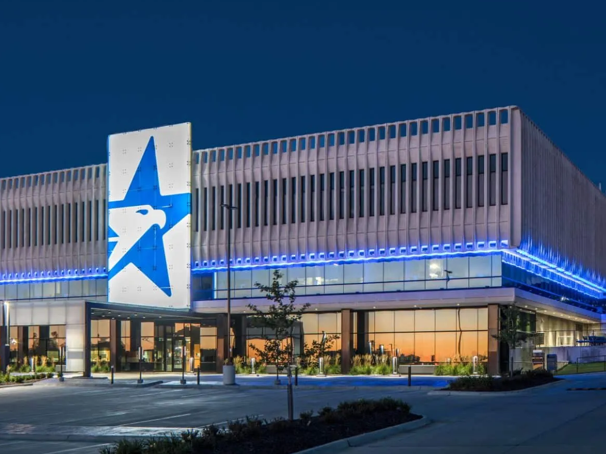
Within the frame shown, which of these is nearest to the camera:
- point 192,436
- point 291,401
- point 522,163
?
point 192,436

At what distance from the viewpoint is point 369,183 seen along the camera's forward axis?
2409 inches

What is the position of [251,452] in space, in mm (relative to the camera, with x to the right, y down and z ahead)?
(-1011, 4444, 17940)

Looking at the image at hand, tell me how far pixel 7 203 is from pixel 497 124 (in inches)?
1698

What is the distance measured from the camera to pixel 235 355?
6841 centimetres

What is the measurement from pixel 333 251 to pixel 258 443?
143 ft

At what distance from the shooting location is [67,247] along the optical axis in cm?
7306

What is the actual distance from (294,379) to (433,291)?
473 inches

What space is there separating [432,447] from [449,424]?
4971mm

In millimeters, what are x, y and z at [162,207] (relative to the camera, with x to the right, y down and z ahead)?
(-10544, -1442, 67947)

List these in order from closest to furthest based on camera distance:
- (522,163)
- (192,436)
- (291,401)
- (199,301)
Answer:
(192,436)
(291,401)
(522,163)
(199,301)

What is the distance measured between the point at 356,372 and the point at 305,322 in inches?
384

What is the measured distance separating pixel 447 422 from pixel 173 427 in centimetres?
761

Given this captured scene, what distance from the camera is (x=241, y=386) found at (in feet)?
152

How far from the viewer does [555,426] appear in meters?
23.4

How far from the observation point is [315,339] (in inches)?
2620

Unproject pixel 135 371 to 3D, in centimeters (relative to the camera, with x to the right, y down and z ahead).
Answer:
(-1304, 1124, 7047)

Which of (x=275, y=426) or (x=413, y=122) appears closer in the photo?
(x=275, y=426)

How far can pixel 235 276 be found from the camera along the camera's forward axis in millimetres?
66841

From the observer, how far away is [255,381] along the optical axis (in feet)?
168

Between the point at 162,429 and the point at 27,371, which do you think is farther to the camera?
the point at 27,371

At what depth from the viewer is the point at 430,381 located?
47689 mm

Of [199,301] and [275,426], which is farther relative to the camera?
[199,301]
